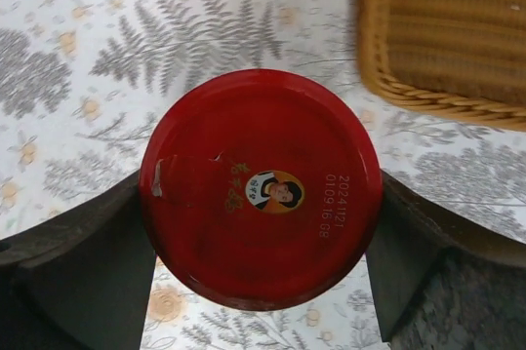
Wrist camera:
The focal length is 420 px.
### Confirm or deny: the red lid at (261, 189) is wider than 0.2 meters.
no

